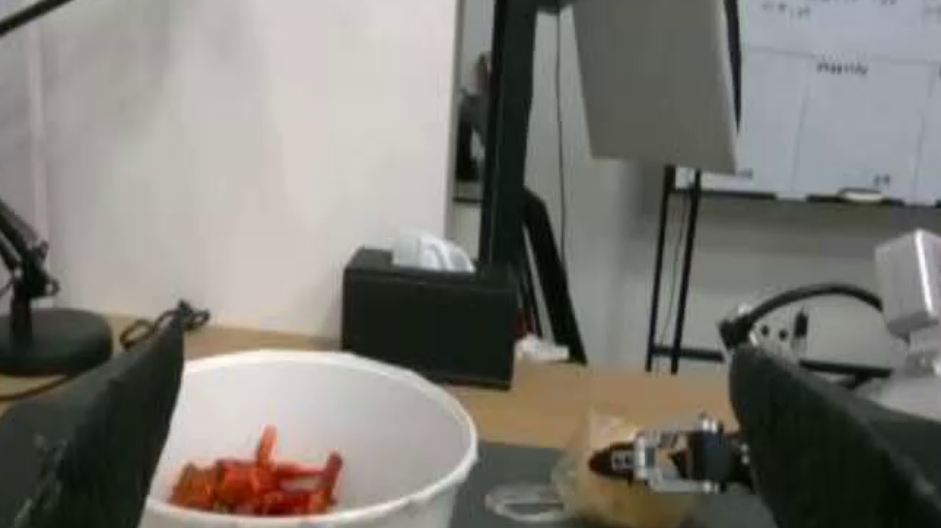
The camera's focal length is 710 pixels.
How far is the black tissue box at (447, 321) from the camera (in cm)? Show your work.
Physical size ≈ 19.4 cm
Edges: (344, 305), (517, 332)
Size in the image = √((517 − 344)² + (332 − 305)²) = 175 px
Depth = focal length × physical size / size in the image = 710 × 19.4 / 175 = 78.7 cm
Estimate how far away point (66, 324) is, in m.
0.821
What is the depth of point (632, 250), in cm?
306.0
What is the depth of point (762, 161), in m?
2.833
